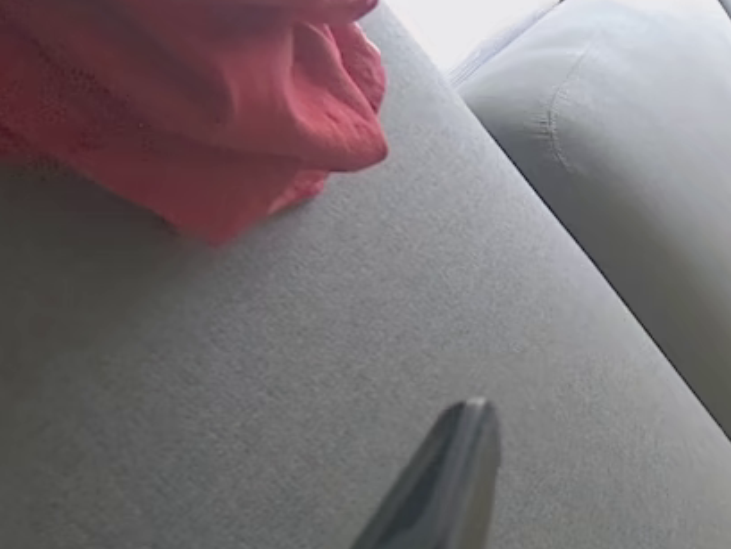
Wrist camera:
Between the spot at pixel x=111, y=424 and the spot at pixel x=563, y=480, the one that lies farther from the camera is the spot at pixel x=563, y=480.
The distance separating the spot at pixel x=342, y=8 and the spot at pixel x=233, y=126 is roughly 2 inches.
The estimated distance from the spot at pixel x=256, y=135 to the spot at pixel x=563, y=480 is 7 inches.
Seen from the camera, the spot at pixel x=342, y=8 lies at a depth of 10 inches.
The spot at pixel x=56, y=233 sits 10 inches from the camera.
